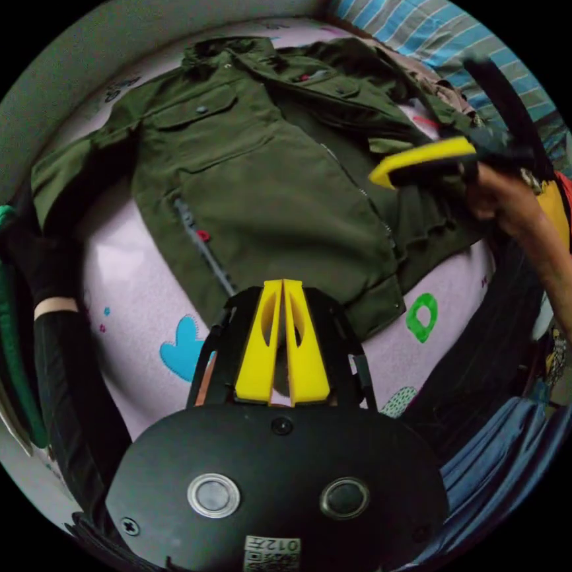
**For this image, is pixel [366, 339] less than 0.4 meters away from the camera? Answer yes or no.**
yes

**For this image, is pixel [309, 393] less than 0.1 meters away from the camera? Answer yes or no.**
yes

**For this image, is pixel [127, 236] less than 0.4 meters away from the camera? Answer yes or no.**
yes

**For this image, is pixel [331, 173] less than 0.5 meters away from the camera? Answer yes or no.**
yes

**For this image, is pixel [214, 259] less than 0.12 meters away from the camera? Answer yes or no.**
no

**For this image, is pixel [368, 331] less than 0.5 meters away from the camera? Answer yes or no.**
yes

